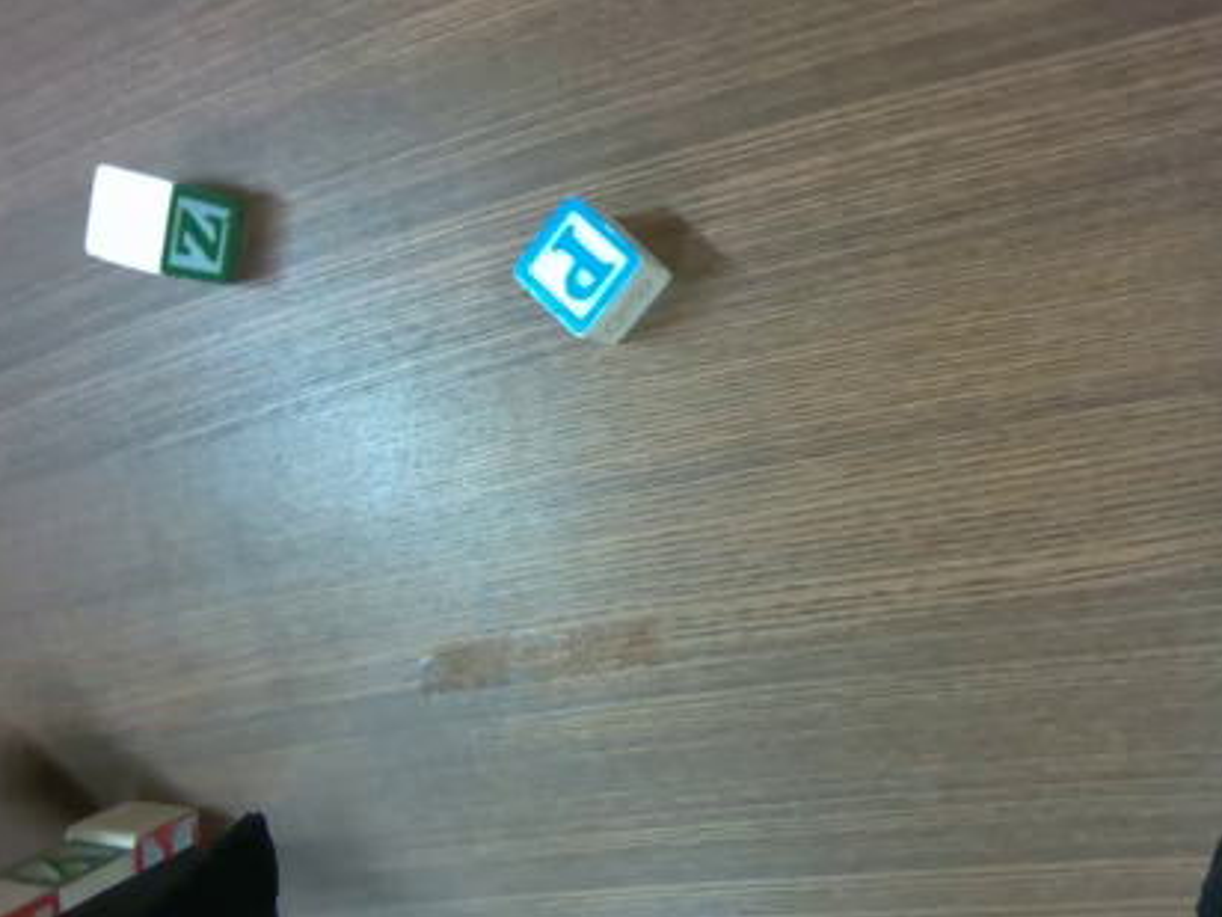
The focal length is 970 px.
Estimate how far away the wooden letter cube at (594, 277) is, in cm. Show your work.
Actual size ≈ 3.7 cm
Edge pixels: (544, 232), (639, 318)
Size in pixels = √((639 - 544)² + (318 - 232)²) = 128 px
Distance from the camera = focal length × actual size / size in pixels = 970 × 3.7 / 128 = 28.0 cm
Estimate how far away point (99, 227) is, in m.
0.312
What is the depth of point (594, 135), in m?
0.300
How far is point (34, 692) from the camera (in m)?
0.377
